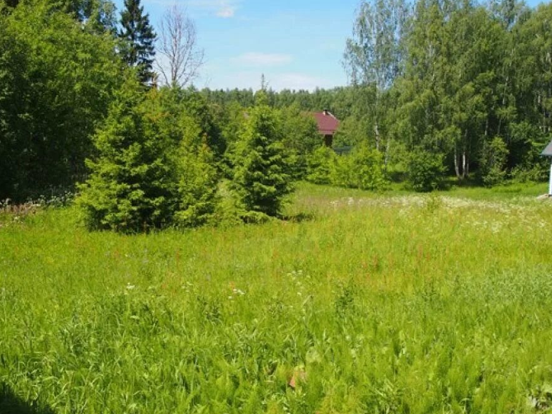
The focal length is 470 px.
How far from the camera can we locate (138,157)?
1285 centimetres

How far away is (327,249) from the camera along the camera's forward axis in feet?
31.9

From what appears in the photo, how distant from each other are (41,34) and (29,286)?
18.0m

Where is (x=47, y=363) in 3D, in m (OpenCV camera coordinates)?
(-1.86, 1.28, 3.85)

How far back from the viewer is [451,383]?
333 centimetres

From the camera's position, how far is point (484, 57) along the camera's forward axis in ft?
131

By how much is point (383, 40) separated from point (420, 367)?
42.3 metres

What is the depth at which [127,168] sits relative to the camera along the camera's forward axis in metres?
12.6

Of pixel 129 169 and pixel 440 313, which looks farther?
pixel 129 169

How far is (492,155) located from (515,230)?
31753 mm

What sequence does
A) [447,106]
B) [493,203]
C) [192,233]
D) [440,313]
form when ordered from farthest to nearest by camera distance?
[447,106], [493,203], [192,233], [440,313]

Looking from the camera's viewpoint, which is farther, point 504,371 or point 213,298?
point 213,298

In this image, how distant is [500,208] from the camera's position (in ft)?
65.0

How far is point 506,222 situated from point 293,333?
11.4 metres

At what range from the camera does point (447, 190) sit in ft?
126

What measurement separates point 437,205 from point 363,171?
62.4 feet

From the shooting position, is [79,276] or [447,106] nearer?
[79,276]

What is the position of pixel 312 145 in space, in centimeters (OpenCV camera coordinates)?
(370, -618, 4734)

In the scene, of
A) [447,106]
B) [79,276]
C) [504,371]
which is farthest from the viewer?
[447,106]

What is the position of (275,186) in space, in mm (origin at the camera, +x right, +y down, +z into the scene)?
(-27, -594, 13943)

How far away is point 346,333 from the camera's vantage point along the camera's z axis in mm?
4197

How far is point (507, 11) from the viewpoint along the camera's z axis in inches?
1754

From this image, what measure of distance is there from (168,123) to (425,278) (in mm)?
14694
